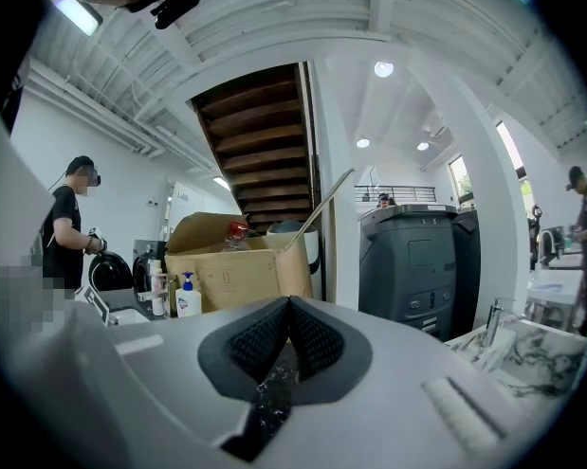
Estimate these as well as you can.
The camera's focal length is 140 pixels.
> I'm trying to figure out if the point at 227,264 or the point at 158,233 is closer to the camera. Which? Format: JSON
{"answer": "point at 227,264"}
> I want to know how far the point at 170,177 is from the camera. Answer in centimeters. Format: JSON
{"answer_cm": 208.2}
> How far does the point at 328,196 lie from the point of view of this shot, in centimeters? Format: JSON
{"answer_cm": 31.6}
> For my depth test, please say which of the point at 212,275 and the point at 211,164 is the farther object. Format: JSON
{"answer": "point at 211,164"}
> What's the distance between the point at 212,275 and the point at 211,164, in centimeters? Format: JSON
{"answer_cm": 268.0}
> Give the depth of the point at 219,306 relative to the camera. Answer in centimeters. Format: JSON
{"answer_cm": 39.6}
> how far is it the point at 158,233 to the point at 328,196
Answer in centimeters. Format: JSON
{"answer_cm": 289.8}
